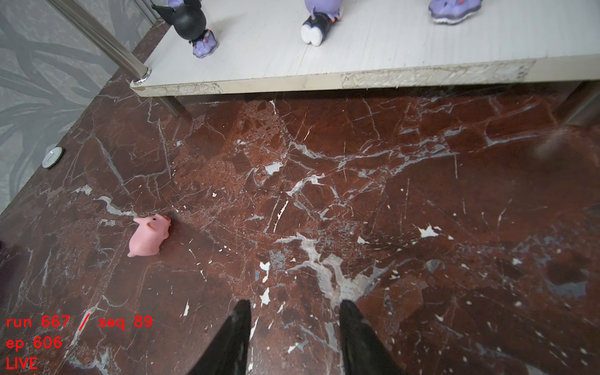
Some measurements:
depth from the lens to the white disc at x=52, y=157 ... 427 millimetres
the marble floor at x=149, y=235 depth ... 228 millimetres
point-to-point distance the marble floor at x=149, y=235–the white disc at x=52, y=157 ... 402 millimetres
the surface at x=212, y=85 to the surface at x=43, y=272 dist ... 346 millimetres
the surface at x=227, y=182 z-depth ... 253 millimetres
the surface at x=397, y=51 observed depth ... 162 millimetres
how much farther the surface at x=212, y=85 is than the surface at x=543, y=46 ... 112 millimetres
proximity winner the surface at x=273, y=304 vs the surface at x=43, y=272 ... The surface at x=273, y=304
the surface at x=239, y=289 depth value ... 195 millimetres
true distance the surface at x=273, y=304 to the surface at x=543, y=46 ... 244 millimetres
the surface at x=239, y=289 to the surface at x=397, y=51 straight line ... 228 millimetres
